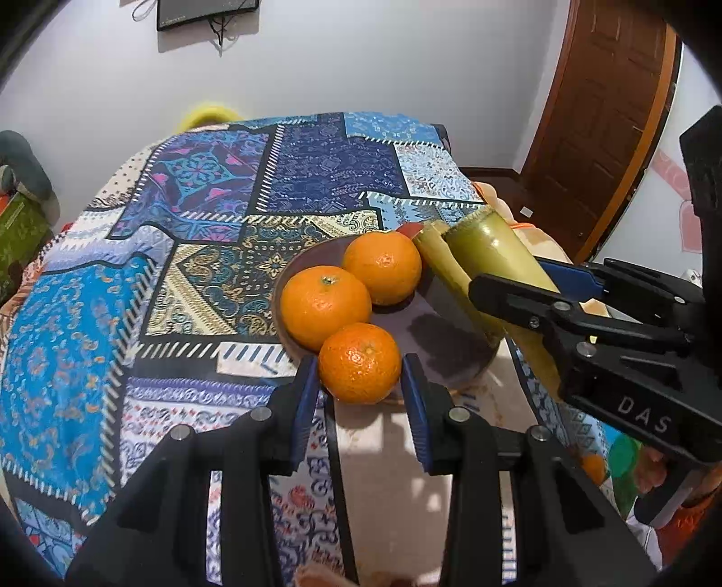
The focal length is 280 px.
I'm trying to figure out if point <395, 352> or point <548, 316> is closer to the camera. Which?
point <548, 316>
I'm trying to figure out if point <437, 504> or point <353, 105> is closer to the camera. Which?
point <437, 504>
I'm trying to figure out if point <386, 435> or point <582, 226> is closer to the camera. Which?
point <386, 435>
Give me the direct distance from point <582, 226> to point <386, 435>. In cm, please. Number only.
196.0
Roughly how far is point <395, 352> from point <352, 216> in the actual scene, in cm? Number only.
24.2
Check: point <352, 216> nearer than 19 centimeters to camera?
no
